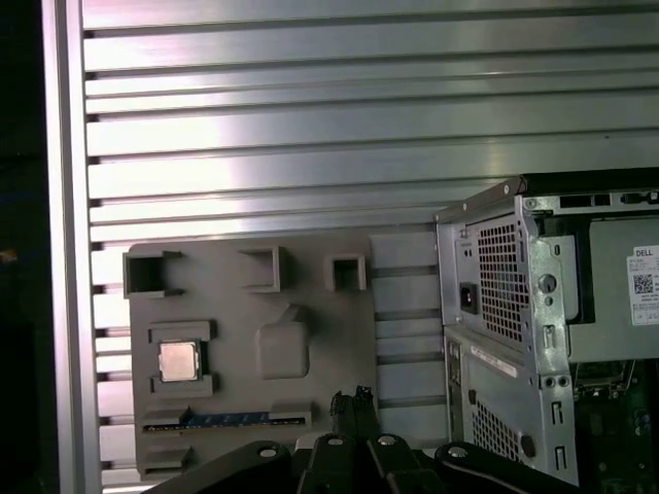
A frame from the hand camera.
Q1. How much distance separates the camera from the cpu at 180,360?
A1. 35.1 centimeters from the camera.

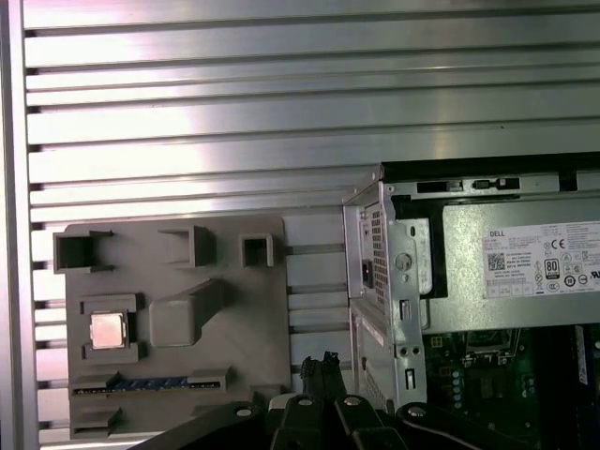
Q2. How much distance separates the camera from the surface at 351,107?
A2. 38.5 centimeters from the camera.

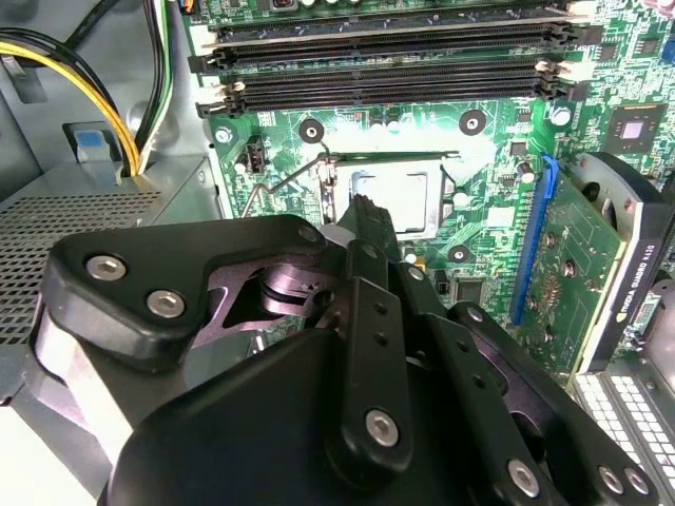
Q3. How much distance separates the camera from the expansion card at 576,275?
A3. 17.3 centimeters from the camera.

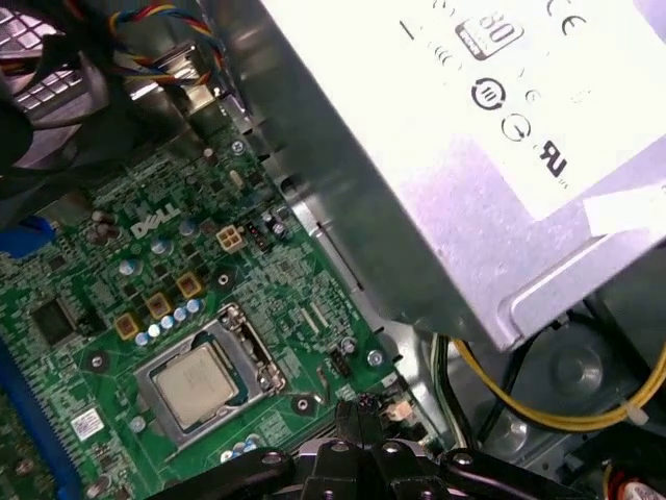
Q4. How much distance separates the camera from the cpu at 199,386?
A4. 20.2 centimeters from the camera.

